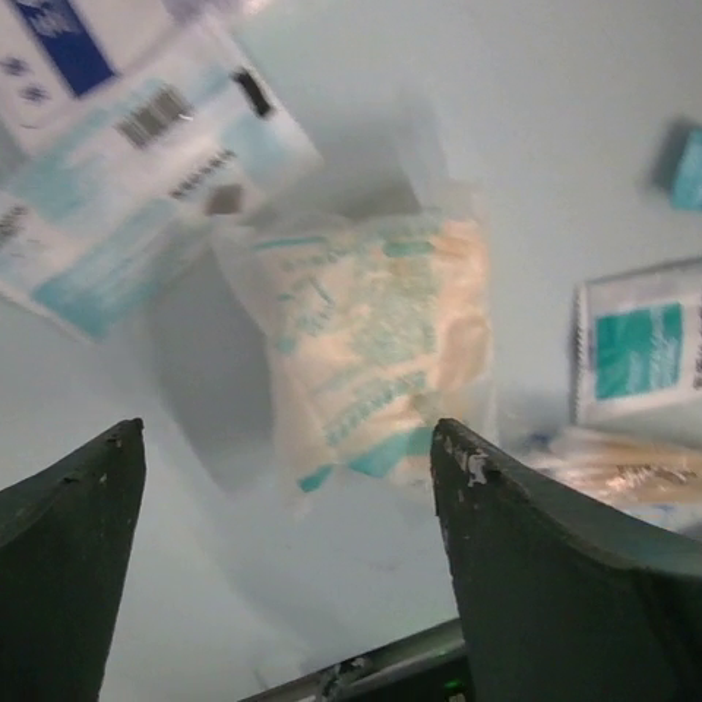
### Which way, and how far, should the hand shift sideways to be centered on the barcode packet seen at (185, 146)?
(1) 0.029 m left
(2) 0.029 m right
(1) 0.029 m left

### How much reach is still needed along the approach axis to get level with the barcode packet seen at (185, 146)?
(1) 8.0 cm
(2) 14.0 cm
(1) 8.0 cm

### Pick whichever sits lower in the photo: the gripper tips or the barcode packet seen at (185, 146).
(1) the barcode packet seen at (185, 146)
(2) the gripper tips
(2) the gripper tips

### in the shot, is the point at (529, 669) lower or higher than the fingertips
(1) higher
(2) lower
(2) lower

